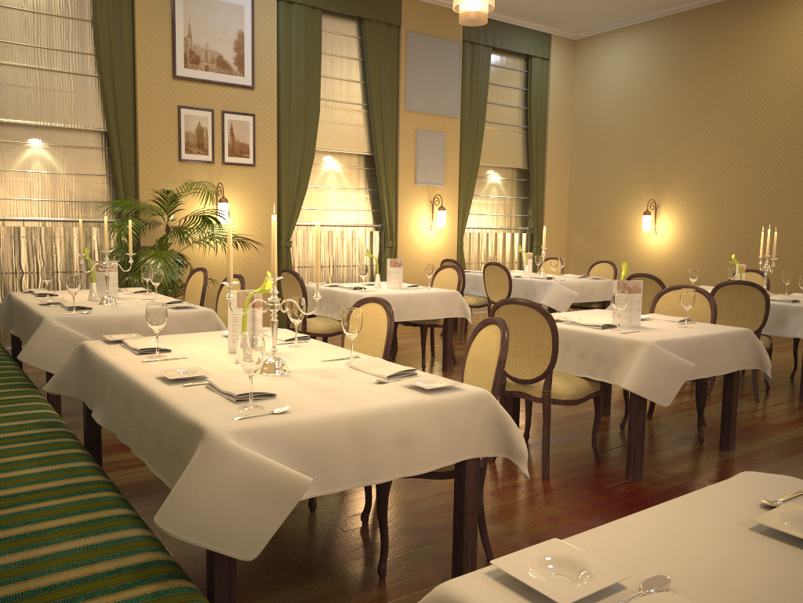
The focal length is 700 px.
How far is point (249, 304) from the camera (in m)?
2.796
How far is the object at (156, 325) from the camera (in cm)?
291.8
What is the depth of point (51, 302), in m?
4.702
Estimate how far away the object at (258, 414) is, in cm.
206.0
